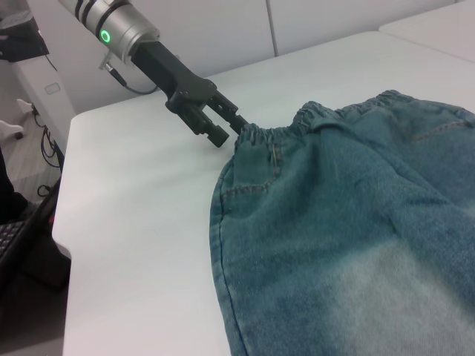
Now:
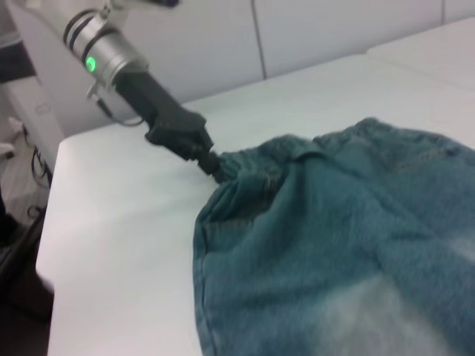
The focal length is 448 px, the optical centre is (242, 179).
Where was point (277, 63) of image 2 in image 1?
[289, 39]
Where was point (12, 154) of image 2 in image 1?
[21, 135]
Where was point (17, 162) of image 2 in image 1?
[26, 143]
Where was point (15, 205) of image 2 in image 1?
[24, 185]
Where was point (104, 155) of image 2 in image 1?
[117, 129]
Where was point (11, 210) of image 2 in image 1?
[20, 190]
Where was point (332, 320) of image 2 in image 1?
[347, 280]
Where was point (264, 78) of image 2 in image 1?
[275, 55]
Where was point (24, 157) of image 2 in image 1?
[34, 137]
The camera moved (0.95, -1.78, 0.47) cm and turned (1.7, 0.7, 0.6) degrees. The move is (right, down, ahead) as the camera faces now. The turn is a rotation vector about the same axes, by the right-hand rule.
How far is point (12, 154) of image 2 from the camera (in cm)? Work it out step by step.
Match in image 1: (21, 135)
Lens distortion: small
Corrected for the turn = (21, 135) rotated by (-1.7, -0.7, -0.6) degrees = (14, 151)
Shift in y = 151 - 154 = -3 px, too small to triangulate
Depth by eye: about 289.0 cm
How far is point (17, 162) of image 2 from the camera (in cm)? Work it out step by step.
Match in image 1: (26, 143)
Lens distortion: small
Corrected for the turn = (26, 143) rotated by (-1.7, -0.7, -0.6) degrees = (19, 158)
Shift in y = 158 - 162 = -4 px, too small to triangulate
Depth by eye: about 271.9 cm
